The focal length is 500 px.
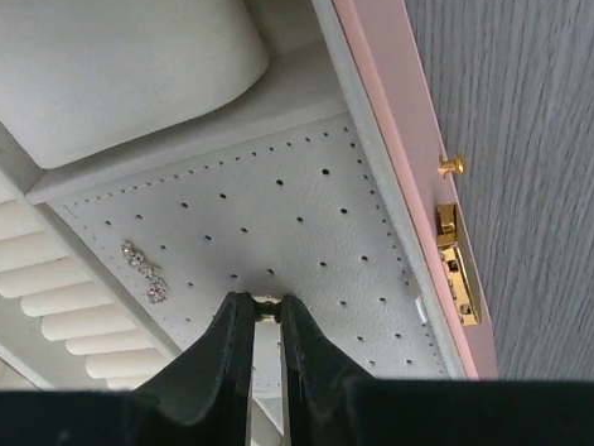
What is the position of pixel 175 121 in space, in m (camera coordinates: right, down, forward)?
(-0.027, -0.023, 0.112)

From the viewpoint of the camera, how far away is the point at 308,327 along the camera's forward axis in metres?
0.106

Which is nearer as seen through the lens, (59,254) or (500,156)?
(59,254)

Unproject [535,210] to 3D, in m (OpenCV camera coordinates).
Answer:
(0.095, -0.005, 0.202)

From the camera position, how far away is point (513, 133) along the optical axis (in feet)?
0.593

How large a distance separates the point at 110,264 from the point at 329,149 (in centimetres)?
8.6

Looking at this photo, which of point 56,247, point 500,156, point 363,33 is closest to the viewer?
point 363,33

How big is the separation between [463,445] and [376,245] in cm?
9.2

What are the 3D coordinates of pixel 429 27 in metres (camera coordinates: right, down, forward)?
(0.042, -0.062, 0.161)

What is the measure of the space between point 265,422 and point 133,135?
154 mm

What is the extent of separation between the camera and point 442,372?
0.151m

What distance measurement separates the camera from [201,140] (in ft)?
0.364

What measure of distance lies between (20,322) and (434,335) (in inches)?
6.28

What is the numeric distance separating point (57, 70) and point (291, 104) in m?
0.051

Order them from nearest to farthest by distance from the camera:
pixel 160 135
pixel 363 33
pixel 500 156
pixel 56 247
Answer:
pixel 363 33 → pixel 160 135 → pixel 56 247 → pixel 500 156

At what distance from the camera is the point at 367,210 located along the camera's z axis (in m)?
0.116

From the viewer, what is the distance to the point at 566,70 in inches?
6.41

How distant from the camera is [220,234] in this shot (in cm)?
13.4

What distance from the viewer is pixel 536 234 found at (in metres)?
0.209

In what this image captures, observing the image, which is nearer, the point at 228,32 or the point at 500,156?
the point at 228,32

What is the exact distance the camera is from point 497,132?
181 mm

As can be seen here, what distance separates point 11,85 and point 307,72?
6.7 centimetres

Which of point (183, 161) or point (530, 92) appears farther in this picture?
point (530, 92)
